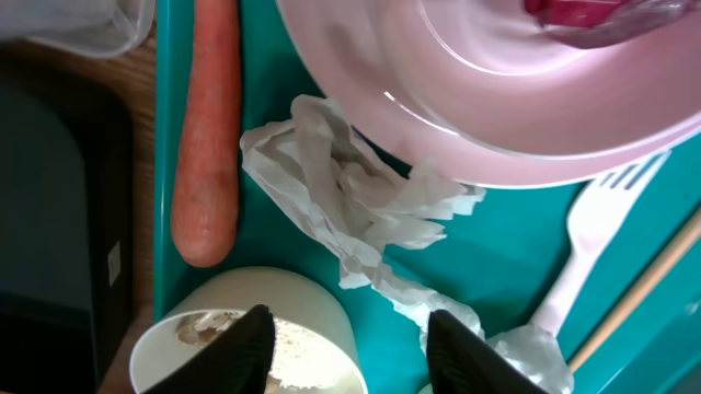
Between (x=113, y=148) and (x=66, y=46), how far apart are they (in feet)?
0.14

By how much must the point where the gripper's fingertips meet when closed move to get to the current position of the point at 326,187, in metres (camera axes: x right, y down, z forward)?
(-0.008, -0.038, 0.039)

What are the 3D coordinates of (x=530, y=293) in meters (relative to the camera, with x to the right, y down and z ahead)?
(0.100, 0.053, 0.197)

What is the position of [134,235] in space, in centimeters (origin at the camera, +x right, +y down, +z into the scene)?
(-12.1, 2.1, 19.7)

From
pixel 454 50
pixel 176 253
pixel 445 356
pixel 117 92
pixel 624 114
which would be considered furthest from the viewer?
pixel 176 253

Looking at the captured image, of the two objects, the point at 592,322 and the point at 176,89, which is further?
the point at 592,322

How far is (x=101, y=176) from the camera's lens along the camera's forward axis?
150 millimetres

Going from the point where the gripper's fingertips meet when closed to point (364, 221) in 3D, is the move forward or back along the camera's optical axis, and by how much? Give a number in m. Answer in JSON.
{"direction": "forward", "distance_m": 0.044}

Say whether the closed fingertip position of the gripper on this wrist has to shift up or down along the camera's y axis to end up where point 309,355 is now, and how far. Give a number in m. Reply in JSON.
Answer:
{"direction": "down", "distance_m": 0.054}

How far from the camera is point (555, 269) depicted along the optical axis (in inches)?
7.42

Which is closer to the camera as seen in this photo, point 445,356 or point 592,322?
point 445,356

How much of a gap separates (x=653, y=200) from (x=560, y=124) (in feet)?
0.28

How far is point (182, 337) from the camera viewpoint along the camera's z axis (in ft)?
0.65

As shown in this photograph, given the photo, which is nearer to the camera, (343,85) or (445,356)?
(445,356)

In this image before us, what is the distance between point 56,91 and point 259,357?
14.2cm

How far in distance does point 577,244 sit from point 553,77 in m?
0.08

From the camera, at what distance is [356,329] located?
219 millimetres

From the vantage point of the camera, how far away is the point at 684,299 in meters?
0.19

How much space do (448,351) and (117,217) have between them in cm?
16.8

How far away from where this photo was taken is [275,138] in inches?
5.33

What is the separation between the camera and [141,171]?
17.8cm

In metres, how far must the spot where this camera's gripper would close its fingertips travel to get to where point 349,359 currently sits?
0.08

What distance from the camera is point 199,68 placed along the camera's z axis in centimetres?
13.5

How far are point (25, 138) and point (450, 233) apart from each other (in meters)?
0.21

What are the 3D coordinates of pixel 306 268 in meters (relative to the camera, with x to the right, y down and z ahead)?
(-0.025, 0.039, 0.198)

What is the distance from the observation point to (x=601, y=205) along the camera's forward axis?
16.2 centimetres

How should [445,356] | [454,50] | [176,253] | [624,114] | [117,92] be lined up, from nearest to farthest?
[445,356], [624,114], [454,50], [117,92], [176,253]
